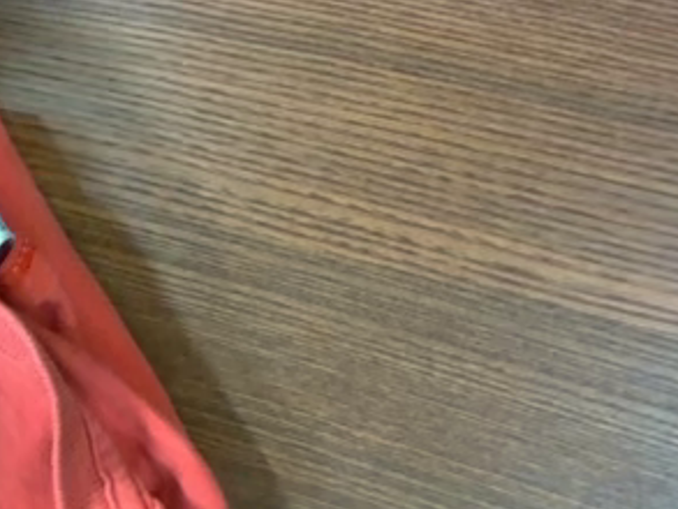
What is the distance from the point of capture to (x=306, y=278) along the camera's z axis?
0.718 feet

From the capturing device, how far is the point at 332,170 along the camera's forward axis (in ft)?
0.72

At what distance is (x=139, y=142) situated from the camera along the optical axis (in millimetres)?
218

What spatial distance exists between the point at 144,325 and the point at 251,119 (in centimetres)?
6.8

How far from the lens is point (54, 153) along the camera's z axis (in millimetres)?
217

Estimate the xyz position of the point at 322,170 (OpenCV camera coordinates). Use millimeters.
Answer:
(-6, -24, 219)

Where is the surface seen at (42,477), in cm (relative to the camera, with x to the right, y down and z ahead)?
(-7.6, 5.8, 18.0)

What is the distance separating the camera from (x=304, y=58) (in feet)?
0.72

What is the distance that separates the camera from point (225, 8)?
8.63 inches

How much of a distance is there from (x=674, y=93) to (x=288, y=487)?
0.15m

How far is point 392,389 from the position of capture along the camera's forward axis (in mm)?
219

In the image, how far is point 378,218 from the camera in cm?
22.0

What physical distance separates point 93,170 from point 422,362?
0.11 metres

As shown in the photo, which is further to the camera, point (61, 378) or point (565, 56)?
point (565, 56)

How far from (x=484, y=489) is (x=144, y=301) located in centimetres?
11.0

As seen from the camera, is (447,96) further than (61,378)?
Yes

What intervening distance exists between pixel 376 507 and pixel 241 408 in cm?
4.7

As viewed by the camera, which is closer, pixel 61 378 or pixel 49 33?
pixel 61 378

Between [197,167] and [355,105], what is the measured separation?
0.157ft

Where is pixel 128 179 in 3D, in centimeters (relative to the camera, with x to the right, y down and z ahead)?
(-6.2, -2.3, 21.7)

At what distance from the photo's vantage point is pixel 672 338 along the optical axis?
0.22 m
